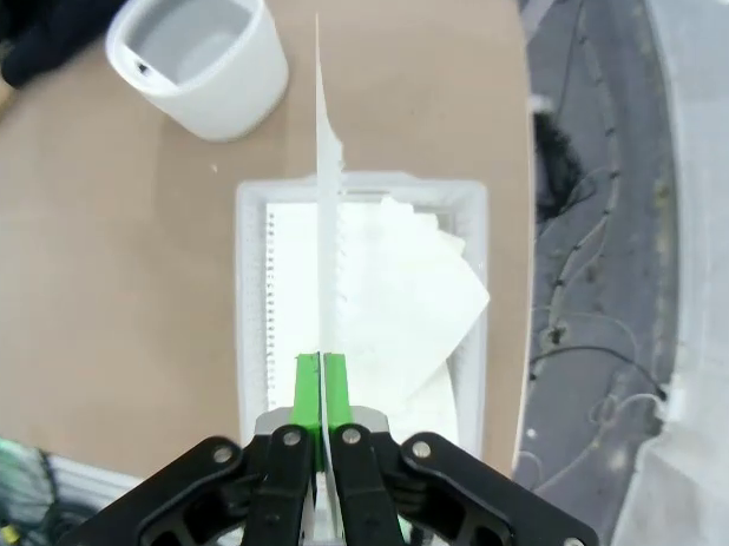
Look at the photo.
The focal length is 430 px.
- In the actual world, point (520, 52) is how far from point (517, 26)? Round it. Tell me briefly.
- Roughly 4 cm.
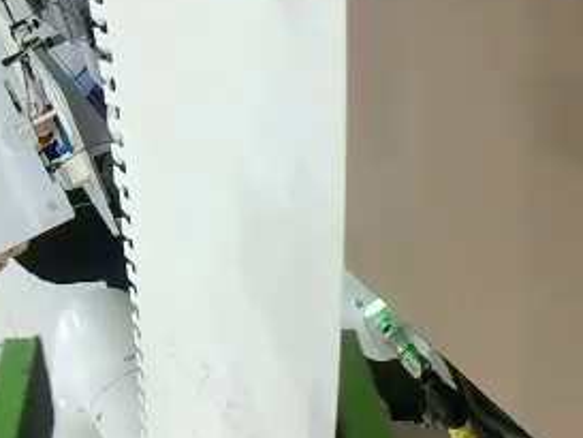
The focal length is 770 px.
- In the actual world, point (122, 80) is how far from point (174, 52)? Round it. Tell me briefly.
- Roughly 3 cm.
